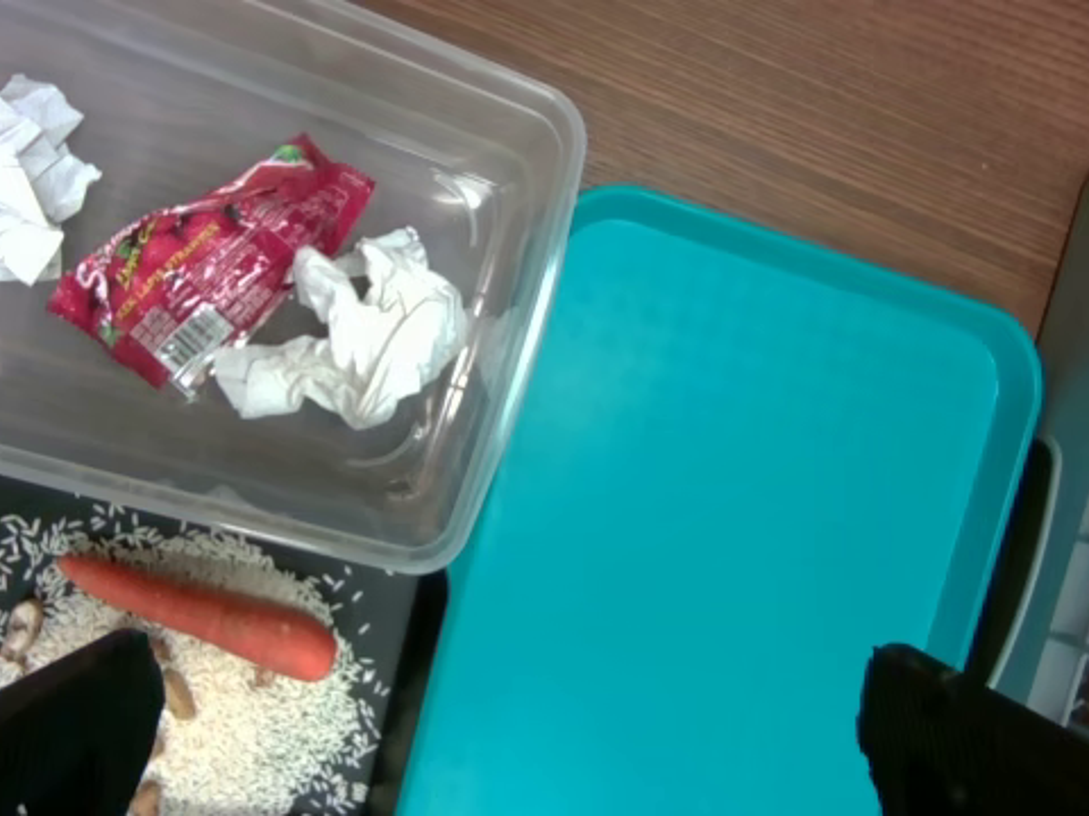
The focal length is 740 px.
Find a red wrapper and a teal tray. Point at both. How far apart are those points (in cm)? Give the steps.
Red wrapper: pixel (180, 286), depth ≈ 32.2 cm
Teal tray: pixel (745, 511), depth ≈ 40.1 cm
Difference across the image ≈ 29.3 cm
Depth difference = 40.1 − 32.2 = 7.9 cm
Distance = √(difference across the image² + depth difference²) = √(29.3² + 7.9²) = 30.3 cm
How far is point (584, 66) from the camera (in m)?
0.371
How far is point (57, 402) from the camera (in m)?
0.331
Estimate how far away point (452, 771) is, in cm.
38.1
